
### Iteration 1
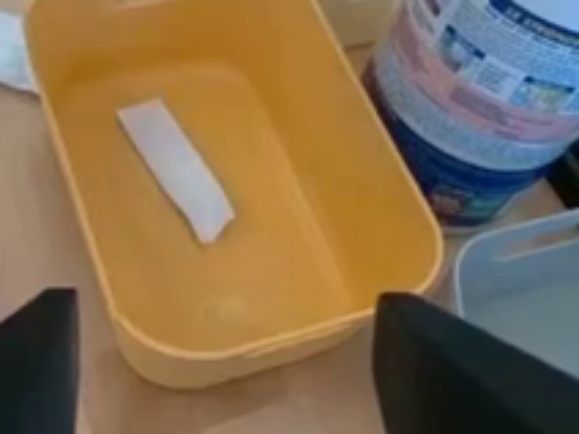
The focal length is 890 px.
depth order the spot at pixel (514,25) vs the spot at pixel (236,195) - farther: spot at pixel (236,195)
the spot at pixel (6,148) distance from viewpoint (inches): 17.6

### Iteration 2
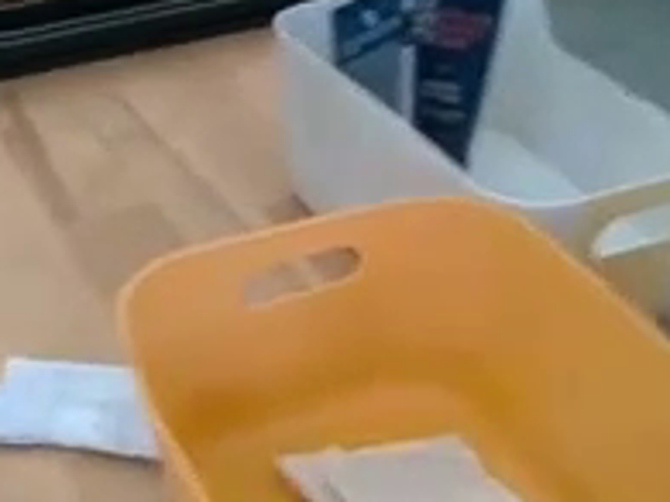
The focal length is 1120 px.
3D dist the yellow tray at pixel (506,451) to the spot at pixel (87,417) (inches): 6.0

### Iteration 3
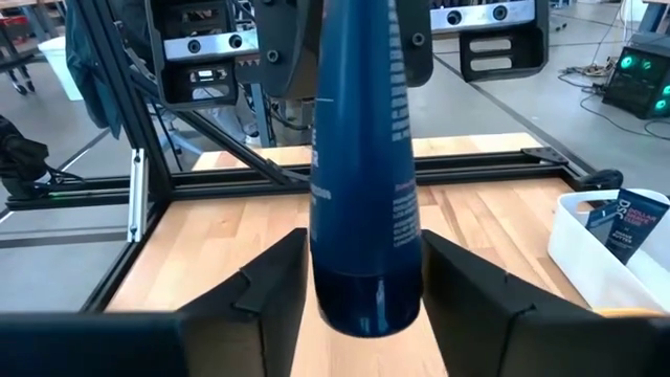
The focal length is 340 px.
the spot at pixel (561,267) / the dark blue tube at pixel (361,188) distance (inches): 18.7
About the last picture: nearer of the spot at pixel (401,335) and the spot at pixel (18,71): spot at pixel (401,335)
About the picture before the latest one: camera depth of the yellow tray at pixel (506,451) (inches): 15.7
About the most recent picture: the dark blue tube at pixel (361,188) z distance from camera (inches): 2.8
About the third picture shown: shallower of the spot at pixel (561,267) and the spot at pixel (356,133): spot at pixel (356,133)
